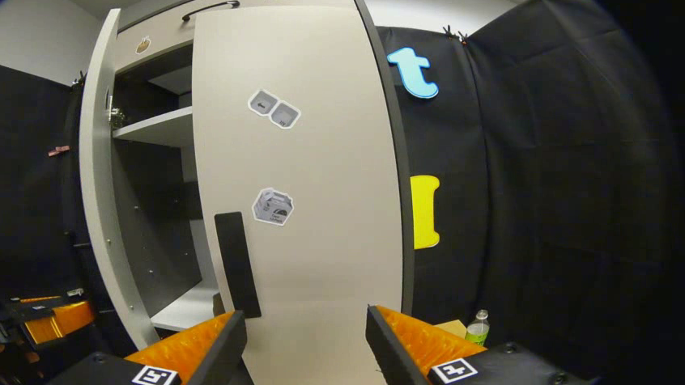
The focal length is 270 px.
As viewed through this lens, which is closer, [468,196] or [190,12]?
[190,12]

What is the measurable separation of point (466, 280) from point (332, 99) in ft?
3.72

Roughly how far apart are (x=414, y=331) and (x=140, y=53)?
0.59 meters

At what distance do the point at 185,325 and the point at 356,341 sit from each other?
33.5cm

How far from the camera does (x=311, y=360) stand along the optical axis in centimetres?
34.7

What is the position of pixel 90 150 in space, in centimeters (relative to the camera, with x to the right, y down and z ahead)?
(-38.8, -8.1, 25.6)

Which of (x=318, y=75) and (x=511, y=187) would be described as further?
(x=511, y=187)

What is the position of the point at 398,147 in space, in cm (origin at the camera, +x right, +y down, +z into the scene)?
(7.9, -7.0, 35.0)

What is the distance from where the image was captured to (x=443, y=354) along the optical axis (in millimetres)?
82

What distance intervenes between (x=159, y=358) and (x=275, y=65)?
374 millimetres

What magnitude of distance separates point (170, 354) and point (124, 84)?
22.37 inches

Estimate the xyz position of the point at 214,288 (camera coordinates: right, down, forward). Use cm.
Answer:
(-33.6, 29.7, 59.2)

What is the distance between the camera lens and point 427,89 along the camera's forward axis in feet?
3.21

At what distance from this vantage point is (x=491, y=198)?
1036mm

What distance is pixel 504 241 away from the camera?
97.0 cm

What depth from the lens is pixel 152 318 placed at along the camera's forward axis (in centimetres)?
37.6

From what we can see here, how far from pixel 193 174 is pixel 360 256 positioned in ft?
1.79

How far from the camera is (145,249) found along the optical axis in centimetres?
41.9

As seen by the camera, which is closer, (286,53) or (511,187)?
(286,53)

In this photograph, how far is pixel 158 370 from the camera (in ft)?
0.17

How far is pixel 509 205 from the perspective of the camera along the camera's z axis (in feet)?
3.08
